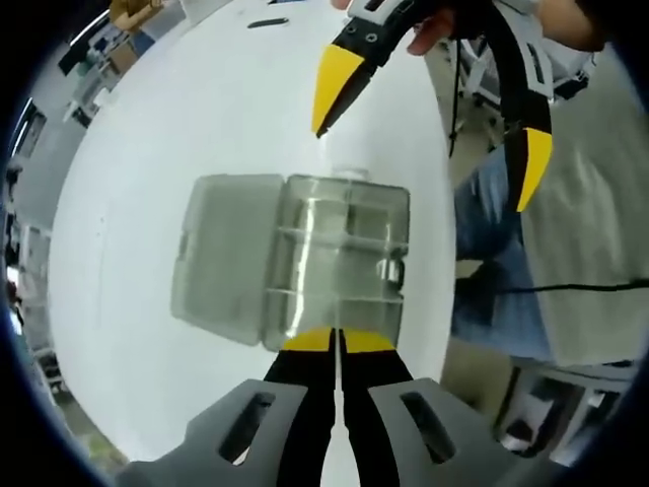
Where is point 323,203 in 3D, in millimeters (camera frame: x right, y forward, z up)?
(-11, 238, 36)

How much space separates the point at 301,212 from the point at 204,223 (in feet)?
0.387

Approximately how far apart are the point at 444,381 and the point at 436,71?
2.304 m

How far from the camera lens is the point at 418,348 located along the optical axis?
0.204 meters

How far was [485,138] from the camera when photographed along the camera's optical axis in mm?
1132

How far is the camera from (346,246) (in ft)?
0.750

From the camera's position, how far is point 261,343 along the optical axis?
0.164 metres

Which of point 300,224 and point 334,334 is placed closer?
point 334,334

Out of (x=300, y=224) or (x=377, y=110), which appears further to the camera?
(x=377, y=110)

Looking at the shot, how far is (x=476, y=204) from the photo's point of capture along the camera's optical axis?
33.0 cm

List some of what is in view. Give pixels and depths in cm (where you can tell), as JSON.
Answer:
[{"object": "white table", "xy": [203, 122], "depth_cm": 26.9}, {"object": "clear plastic compartment box", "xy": [339, 254]}]

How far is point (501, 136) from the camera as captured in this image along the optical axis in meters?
1.134

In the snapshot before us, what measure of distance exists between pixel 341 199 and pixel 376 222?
0.152ft

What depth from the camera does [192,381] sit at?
0.609 feet

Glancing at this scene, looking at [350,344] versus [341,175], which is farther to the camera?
[341,175]

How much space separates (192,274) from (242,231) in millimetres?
81

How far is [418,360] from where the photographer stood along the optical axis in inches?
7.91

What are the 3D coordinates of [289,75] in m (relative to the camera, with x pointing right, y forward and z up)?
(-0.076, 0.290, 0.273)
